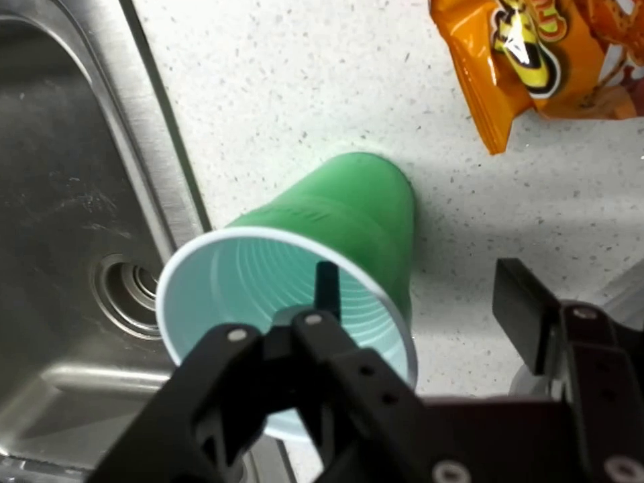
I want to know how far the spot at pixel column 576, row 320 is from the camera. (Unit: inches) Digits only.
4.8

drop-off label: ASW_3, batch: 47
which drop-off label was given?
ASW_3

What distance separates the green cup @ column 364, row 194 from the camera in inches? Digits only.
7.5

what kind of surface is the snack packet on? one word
Countertop

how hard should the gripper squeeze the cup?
Gently, it could crush

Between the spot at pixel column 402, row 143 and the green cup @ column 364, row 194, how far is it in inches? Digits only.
2.4

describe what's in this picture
A black gripper is at a green cup with a pale interior on a speckled white surface, with a metal sink to the left and an orange snack packet at the top right.

